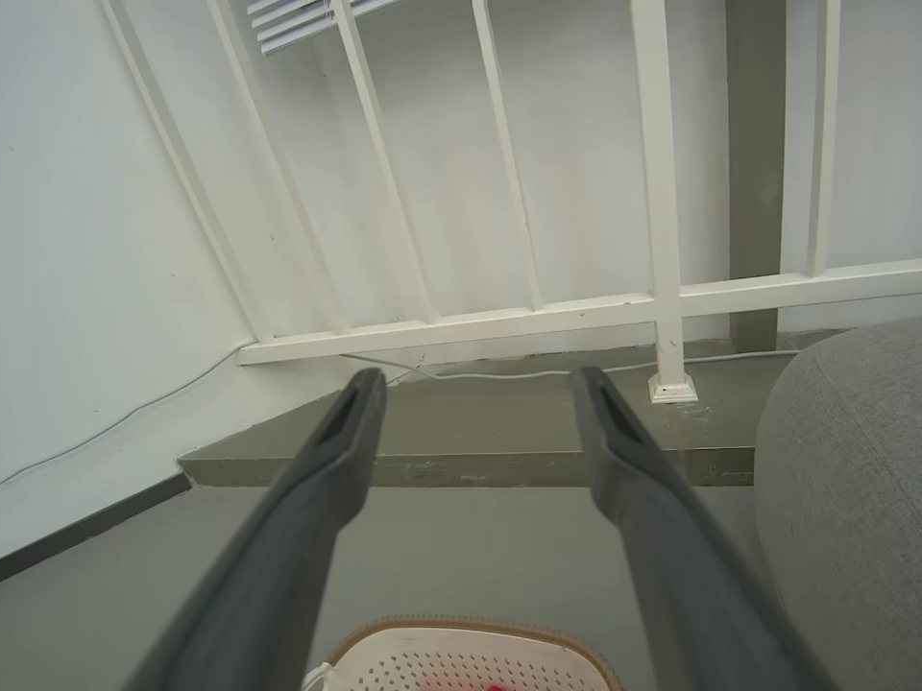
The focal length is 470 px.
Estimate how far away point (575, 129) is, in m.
0.849
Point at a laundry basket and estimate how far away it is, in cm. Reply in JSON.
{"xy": [408, 654], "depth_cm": 46.4}
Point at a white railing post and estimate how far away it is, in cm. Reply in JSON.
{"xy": [673, 390], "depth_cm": 76.0}
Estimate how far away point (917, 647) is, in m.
0.217
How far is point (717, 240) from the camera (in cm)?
88.4
